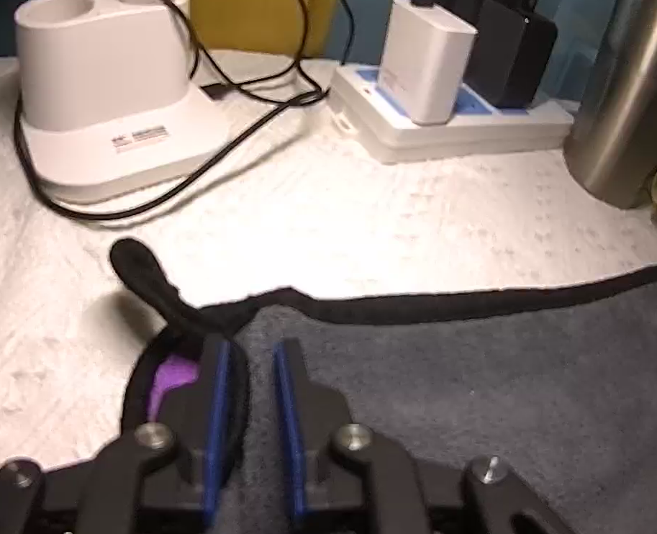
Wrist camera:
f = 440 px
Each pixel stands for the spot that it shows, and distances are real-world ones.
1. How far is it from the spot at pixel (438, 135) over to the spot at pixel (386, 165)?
1.5 inches or so.
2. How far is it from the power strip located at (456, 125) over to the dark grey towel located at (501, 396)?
approx 6.3 inches
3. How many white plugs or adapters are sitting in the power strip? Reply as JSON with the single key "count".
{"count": 1}
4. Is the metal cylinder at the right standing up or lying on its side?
The metal cylinder is standing upright.
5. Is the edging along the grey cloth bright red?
No, the edging is black.
